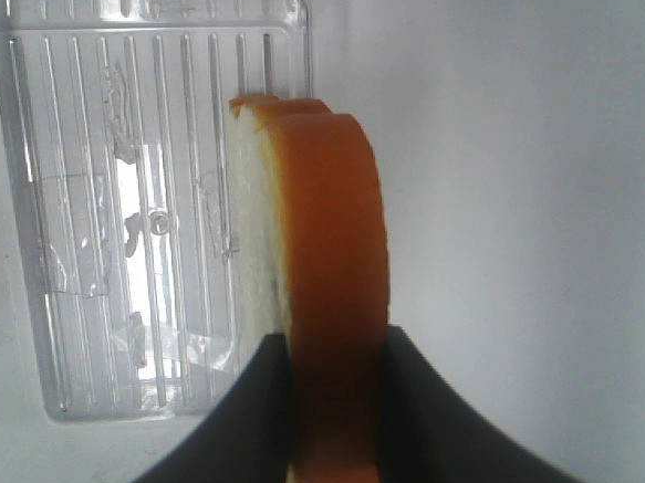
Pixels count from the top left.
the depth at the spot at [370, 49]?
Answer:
22.6 centimetres
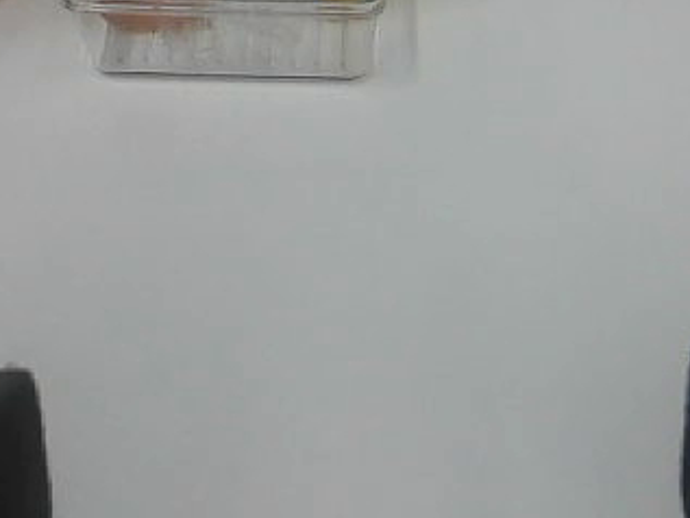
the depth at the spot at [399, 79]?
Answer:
46.9 centimetres
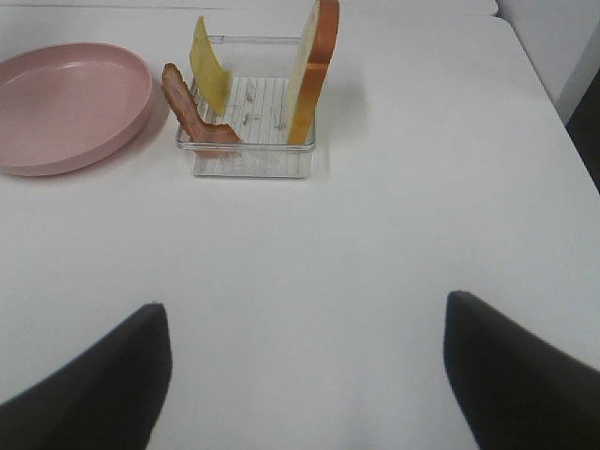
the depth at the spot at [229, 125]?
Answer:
53.0 centimetres
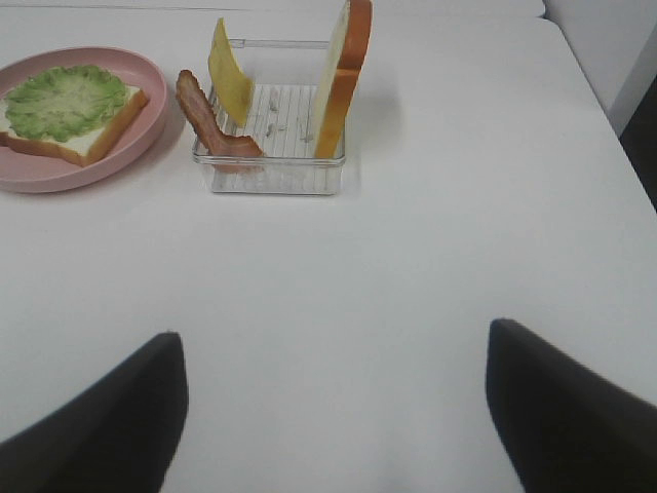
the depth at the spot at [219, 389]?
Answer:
35.6 centimetres
